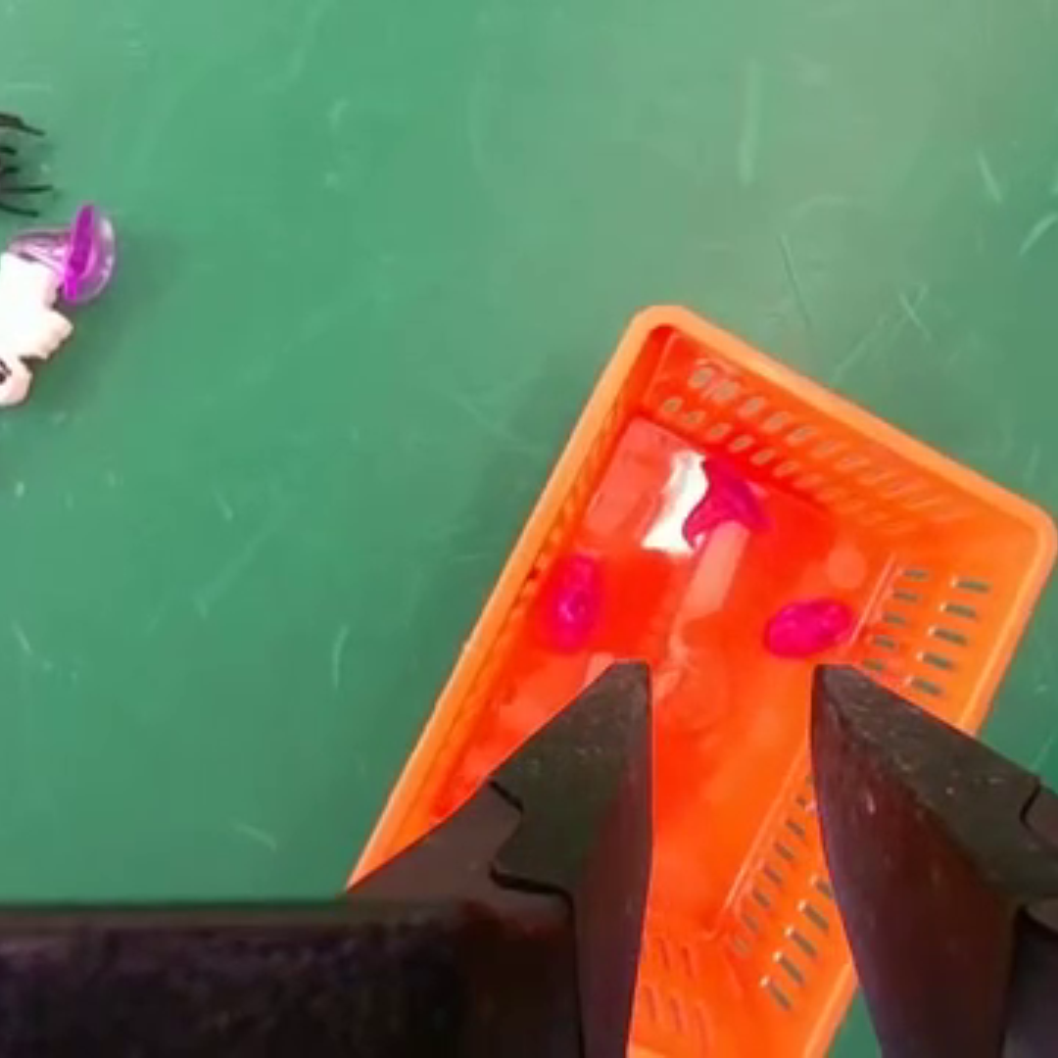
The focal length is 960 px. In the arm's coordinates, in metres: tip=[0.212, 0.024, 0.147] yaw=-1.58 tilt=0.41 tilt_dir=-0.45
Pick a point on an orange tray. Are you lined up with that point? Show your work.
Orange tray: pixel (727, 636)
Where the gripper would land: (588, 619)
Offset right in the image ~ 0.039 m
Offset up in the image ~ -0.005 m
Image right, in the arm's axes = (cos(yaw), sin(yaw)) = (cos(-1.58), sin(-1.58)) = (-0.009, -1.000)
Image up, in the arm's axes = (-sin(yaw), cos(yaw)) = (1.000, -0.009)
Move = offset right * image right + offset up * image up = 0.039 * (-0.009, -1.000) + (-0.005) * (1.000, -0.009) = (-0.005, -0.039) m
Target = tip + move = (0.212, 0.024) + (-0.005, -0.039) = (0.207, -0.015) m
Distance to move = sqrt((-0.005)**2 + (-0.039)**2) = 0.039 m
Lined up (within 0.02 m)? 0.039 >= 0.02, so no
